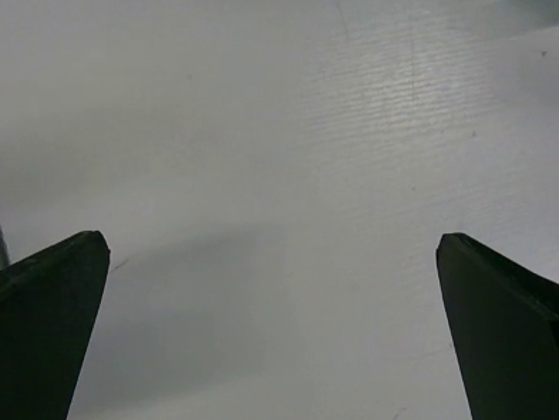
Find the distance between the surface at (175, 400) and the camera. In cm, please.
The camera is 28.4 cm from the surface at (175, 400).
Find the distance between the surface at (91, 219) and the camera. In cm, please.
The camera is 27.0 cm from the surface at (91, 219).
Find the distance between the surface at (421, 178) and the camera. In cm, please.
The camera is 27.7 cm from the surface at (421, 178).
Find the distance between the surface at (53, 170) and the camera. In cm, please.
The camera is 26.6 cm from the surface at (53, 170).
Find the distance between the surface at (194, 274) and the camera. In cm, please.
The camera is 27.6 cm from the surface at (194, 274).
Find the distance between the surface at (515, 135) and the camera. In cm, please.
The camera is 27.8 cm from the surface at (515, 135).
